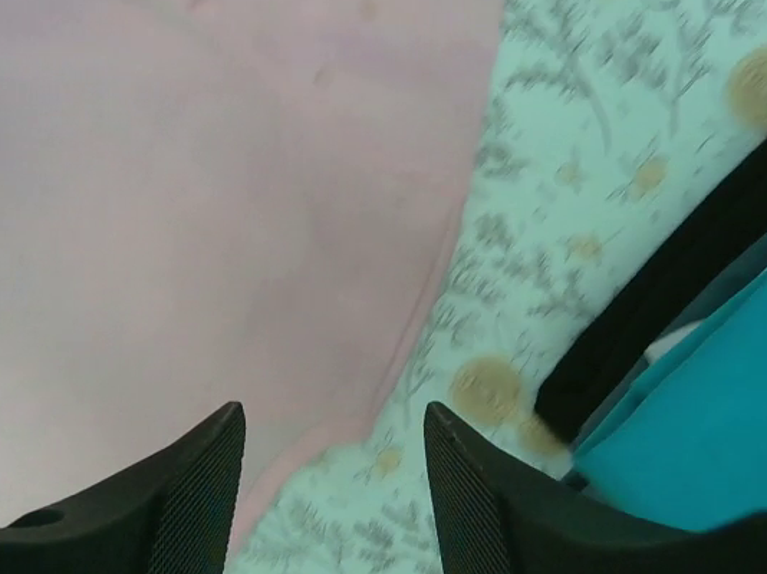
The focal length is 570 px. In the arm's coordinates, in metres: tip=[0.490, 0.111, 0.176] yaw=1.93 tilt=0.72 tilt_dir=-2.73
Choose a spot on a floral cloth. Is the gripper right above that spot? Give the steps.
Floral cloth: at (635, 96)
Spot straight below the gripper: (353, 330)
Error right in the picture ≈ 0.141 m
Error up in the picture ≈ 0.119 m
Picture right, in the arm's axes = (cos(yaw), sin(yaw)) = (cos(1.93), sin(1.93)) = (-0.352, 0.936)
Picture up, in the arm's axes = (-sin(yaw), cos(yaw)) = (-0.936, -0.352)
Move = error right · picture right + error up · picture up = 0.141 · (-0.352, 0.936) + 0.119 · (-0.936, -0.352) = (-0.161, 0.090) m
New position = tip + move = (0.490, 0.111) + (-0.161, 0.090) = (0.329, 0.201) m
Length of the move = √((-0.161)² + 0.090²) = 0.184 m
Lined up (within 0.02 m)? 0.184 ≥ 0.02, so no
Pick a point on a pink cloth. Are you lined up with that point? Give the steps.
Pink cloth: at (163, 205)
Spot straight below the gripper: (353, 330)
Error right in the picture ≈ -0.102 m
Error up in the picture ≈ 0.067 m
Picture right, in the arm's axes = (cos(yaw), sin(yaw)) = (cos(1.93), sin(1.93)) = (-0.352, 0.936)
Picture up, in the arm's axes = (-sin(yaw), cos(yaw)) = (-0.936, -0.352)
Move = error right · picture right + error up · picture up = -0.102 · (-0.352, 0.936) + 0.067 · (-0.936, -0.352) = (-0.027, -0.119) m
New position = tip + move = (0.490, 0.111) + (-0.027, -0.119) = (0.463, -0.008) m
Length of the move = √((-0.027)² + (-0.119)²) = 0.122 m
Lined up (within 0.02 m)? 0.122 ≥ 0.02, so no
